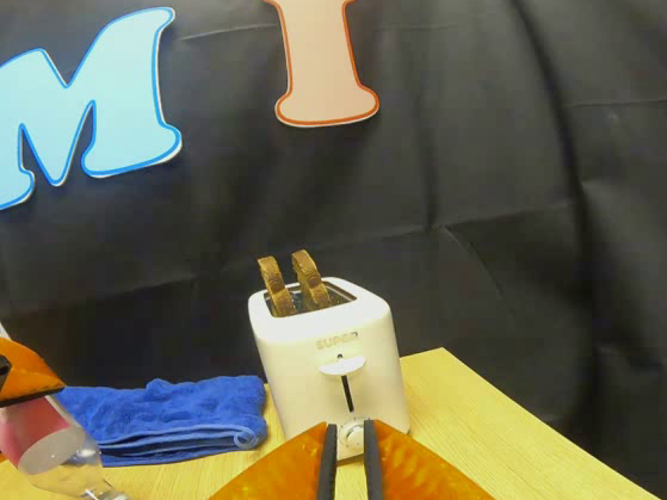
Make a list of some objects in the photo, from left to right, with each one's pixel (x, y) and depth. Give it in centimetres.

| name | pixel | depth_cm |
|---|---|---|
| blue towel | [164, 421] | 36.9 |
| brown toast slice | [283, 304] | 37.1 |
| brown toast slice | [315, 295] | 38.2 |
| white toaster | [339, 364] | 29.7 |

